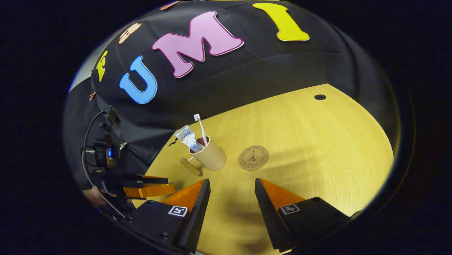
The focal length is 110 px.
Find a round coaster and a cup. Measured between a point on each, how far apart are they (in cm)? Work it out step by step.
Round coaster: at (253, 158), depth ≈ 30.0 cm
Cup: at (210, 157), depth ≈ 30.1 cm
Difference in the image plane ≈ 11.7 cm
Depth difference = 30.1 − 30.0 = 0.1 cm
Distance = √(difference in the image plane² + depth difference²) = √(11.7² + 0.1²) = 11.7 cm
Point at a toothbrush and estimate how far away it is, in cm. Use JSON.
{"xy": [204, 137], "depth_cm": 33.1}
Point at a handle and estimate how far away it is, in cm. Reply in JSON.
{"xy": [185, 162], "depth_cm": 28.9}
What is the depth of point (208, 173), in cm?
33.5
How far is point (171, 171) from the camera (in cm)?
43.7
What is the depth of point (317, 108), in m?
0.300
